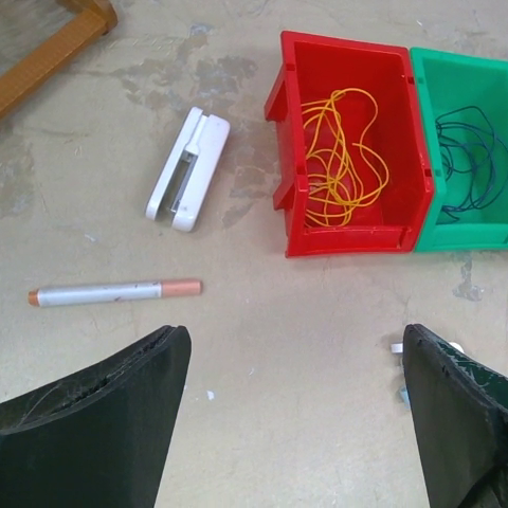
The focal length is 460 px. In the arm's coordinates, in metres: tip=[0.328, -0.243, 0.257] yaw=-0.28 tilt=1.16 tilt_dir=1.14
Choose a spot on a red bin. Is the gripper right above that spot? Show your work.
Red bin: at (331, 64)
Going straight down, the gripper lands at: (210, 374)
Gap right in the picture ≈ 0.077 m
Gap up in the picture ≈ 0.260 m
Picture right, in the arm's axes = (cos(yaw), sin(yaw)) = (cos(-0.28), sin(-0.28)) = (0.961, -0.276)
Picture up, in the arm's axes = (-sin(yaw), cos(yaw)) = (0.276, 0.961)
Move = gap right × picture right + gap up × picture up = 0.077 × (0.961, -0.276) + 0.260 × (0.276, 0.961) = (0.146, 0.229) m
Target = tip + move = (0.328, -0.243) + (0.146, 0.229) = (0.474, -0.014) m
Distance to move = √(0.146² + 0.229²) = 0.272 m
Lined up (within 0.02 m)? 0.272 ≥ 0.02, so no
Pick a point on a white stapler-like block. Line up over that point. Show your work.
White stapler-like block: at (181, 185)
Going straight down, the gripper lands at: (210, 374)
Gap right in the picture ≈ -0.037 m
Gap up in the picture ≈ 0.147 m
Picture right, in the arm's axes = (cos(yaw), sin(yaw)) = (cos(-0.28), sin(-0.28)) = (0.961, -0.276)
Picture up, in the arm's axes = (-sin(yaw), cos(yaw)) = (0.276, 0.961)
Move = gap right × picture right + gap up × picture up = -0.037 × (0.961, -0.276) + 0.147 × (0.276, 0.961) = (0.005, 0.151) m
Target = tip + move = (0.328, -0.243) + (0.005, 0.151) = (0.333, -0.092) m
Distance to move = √(0.005² + 0.151²) = 0.151 m
Lined up before the move (within 0.02 m)? 0.151 ≥ 0.02, so no
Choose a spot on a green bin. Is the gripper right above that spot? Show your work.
Green bin: at (461, 82)
Going straight down, the gripper lands at: (210, 374)
Gap right in the picture ≈ 0.219 m
Gap up in the picture ≈ 0.284 m
Picture right, in the arm's axes = (cos(yaw), sin(yaw)) = (cos(-0.28), sin(-0.28)) = (0.961, -0.276)
Picture up, in the arm's axes = (-sin(yaw), cos(yaw)) = (0.276, 0.961)
Move = gap right × picture right + gap up × picture up = 0.219 × (0.961, -0.276) + 0.284 × (0.276, 0.961) = (0.289, 0.212) m
Target = tip + move = (0.328, -0.243) + (0.289, 0.212) = (0.617, -0.031) m
Distance to move = √(0.289² + 0.212²) = 0.358 m
Lined up (within 0.02 m)? 0.358 ≥ 0.02, so no
